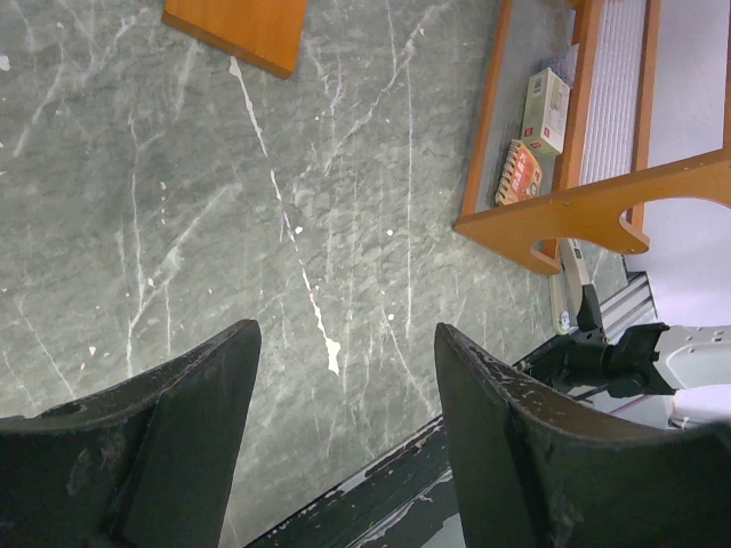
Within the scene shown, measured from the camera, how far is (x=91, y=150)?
0.351 m

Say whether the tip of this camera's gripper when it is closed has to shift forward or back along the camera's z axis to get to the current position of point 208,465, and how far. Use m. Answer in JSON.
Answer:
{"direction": "back", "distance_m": 0.045}

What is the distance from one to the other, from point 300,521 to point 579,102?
50.0cm

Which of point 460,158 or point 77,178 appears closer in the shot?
point 77,178

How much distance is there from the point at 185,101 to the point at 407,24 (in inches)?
11.89

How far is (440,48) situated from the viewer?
0.572 meters

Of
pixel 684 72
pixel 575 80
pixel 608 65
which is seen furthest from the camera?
pixel 684 72

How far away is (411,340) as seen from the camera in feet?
1.682

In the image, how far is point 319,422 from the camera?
442mm

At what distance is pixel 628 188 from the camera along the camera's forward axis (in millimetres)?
378

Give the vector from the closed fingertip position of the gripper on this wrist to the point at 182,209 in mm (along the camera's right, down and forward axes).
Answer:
(-159, -77, 236)

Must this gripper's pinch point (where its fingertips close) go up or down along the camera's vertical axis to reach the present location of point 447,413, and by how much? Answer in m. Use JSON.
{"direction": "down", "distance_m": 0.021}

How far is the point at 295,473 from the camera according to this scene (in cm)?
42.5

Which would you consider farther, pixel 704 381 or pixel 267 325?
pixel 704 381

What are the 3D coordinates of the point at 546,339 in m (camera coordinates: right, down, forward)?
(0.266, 0.091, 0.650)

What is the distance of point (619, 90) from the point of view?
1.687 feet

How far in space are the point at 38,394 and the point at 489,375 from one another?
353mm

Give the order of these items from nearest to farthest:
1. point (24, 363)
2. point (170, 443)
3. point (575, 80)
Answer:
1. point (170, 443)
2. point (24, 363)
3. point (575, 80)

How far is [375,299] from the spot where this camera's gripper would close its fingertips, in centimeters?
34.0

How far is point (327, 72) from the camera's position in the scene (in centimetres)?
47.6

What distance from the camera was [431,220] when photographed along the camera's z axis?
0.542 metres

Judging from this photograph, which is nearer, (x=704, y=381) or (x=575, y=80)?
(x=575, y=80)

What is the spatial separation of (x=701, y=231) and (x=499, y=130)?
401 mm

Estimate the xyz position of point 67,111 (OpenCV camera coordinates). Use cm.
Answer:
(-23.0, -12.9, 34.3)

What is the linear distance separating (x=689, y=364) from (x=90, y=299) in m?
0.614

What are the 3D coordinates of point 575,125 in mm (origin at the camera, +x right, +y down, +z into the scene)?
(212, -153, 446)

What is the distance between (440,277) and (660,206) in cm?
48.4
